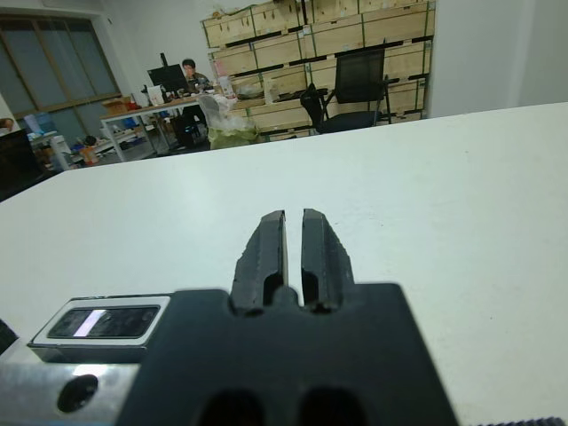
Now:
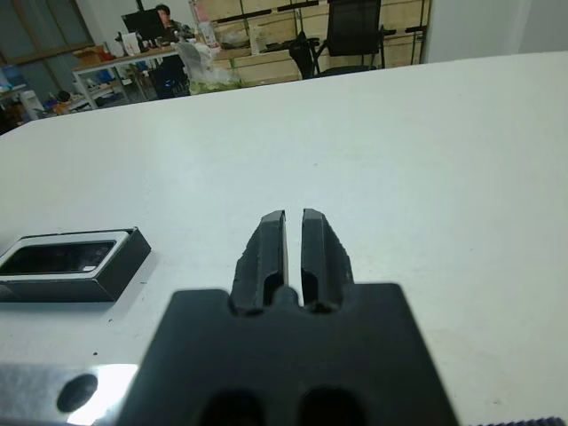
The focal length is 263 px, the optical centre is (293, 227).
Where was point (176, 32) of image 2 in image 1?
[196, 85]
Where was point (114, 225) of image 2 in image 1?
[154, 287]
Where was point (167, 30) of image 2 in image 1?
[188, 83]
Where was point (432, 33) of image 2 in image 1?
[434, 80]
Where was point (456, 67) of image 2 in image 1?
[460, 122]
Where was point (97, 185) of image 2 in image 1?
[133, 242]
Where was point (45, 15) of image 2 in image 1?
[76, 68]
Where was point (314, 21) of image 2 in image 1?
[323, 74]
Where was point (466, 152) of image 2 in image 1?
[476, 214]
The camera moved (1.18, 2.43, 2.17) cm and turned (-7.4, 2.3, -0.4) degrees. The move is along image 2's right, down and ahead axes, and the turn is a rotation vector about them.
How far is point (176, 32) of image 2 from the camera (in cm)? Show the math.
Match in image 1: (196, 85)
Lens distortion: small
Corrected for the turn = (196, 85) rotated by (7.4, -2.3, 0.4) degrees = (176, 34)
Parallax in y = 34 − 32 = 2 px, too small to triangulate
Depth ≈ 308.1 cm
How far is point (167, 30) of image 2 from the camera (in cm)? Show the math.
Match in image 1: (188, 83)
Lens distortion: small
Corrected for the turn = (188, 83) rotated by (7.4, -2.3, 0.4) degrees = (167, 31)
Parallax in y = 31 − 30 = 1 px, too small to triangulate
Depth ≈ 307.9 cm
